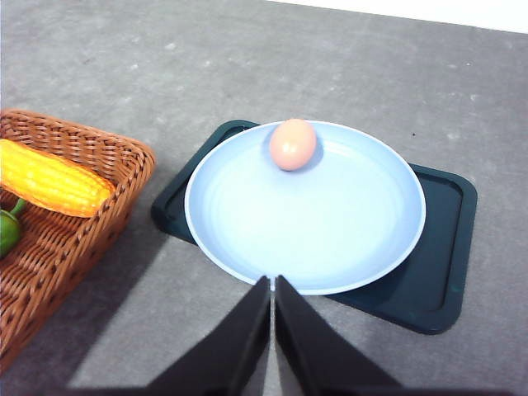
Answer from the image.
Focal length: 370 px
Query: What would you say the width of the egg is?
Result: Approximately 0.043 m.
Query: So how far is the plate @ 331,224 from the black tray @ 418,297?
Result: Approximately 0.088 m.
